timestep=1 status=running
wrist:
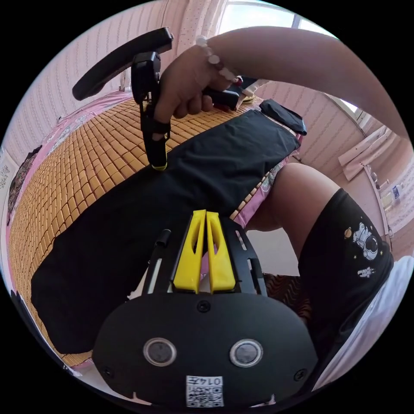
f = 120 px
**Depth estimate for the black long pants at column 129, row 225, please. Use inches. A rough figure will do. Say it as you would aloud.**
Six inches

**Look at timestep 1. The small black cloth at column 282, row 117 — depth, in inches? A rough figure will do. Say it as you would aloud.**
Fifteen inches

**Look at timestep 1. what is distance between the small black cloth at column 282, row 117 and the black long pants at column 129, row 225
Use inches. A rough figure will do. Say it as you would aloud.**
Twenty-seven inches

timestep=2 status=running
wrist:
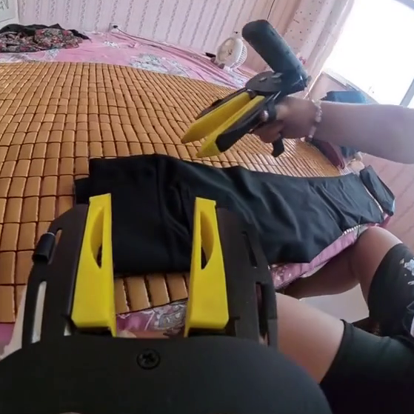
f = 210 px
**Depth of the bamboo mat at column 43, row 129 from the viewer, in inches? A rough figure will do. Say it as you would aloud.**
Eleven inches

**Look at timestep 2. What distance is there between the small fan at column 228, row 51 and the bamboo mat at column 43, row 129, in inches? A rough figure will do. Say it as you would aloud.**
Fifty-two inches

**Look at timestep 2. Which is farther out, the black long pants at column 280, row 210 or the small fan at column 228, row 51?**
The small fan

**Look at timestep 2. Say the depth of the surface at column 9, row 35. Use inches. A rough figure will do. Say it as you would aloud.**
Seventeen inches

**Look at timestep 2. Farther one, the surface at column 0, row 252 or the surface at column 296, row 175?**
The surface at column 296, row 175

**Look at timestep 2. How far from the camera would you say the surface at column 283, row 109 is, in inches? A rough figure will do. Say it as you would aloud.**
Eleven inches

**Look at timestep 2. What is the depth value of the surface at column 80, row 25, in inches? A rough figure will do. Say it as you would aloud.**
Forty inches

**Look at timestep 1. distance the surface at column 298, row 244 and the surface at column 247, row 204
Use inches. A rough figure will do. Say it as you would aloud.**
Five inches

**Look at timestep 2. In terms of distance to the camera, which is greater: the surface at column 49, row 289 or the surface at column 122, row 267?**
The surface at column 122, row 267

